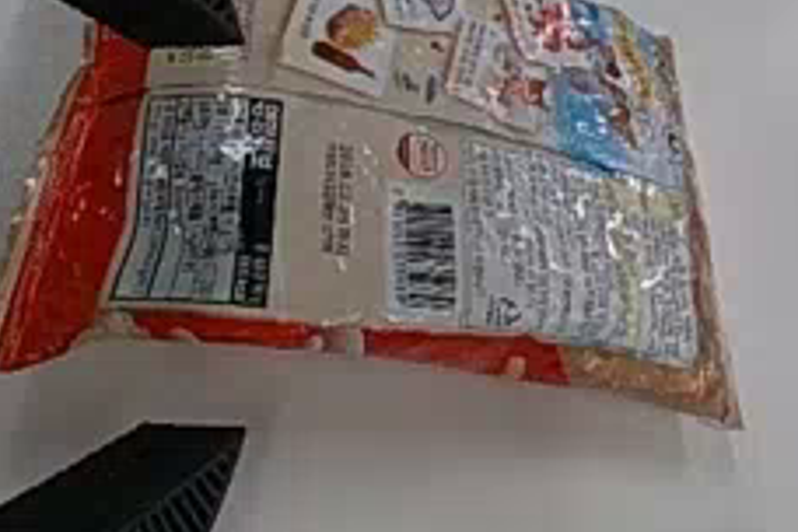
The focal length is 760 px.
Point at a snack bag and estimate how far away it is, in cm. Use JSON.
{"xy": [390, 183], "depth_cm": 20.7}
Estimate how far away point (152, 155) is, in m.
0.190
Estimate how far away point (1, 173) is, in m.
0.210
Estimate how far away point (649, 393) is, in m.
0.244
